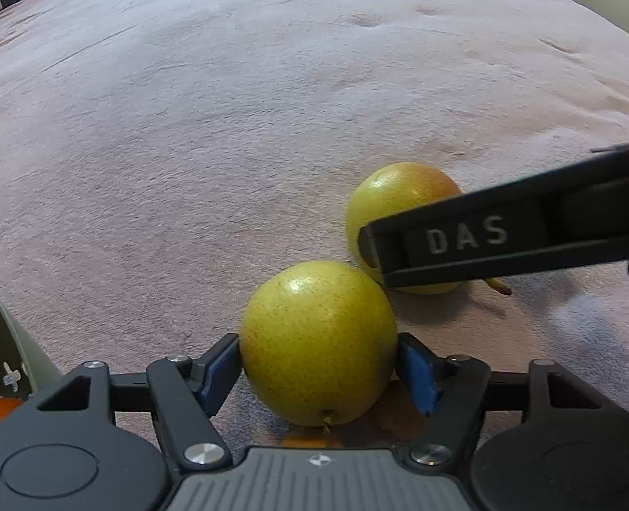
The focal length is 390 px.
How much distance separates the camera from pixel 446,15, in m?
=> 0.412
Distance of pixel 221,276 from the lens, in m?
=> 0.200
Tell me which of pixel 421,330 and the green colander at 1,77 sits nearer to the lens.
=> Not in view.
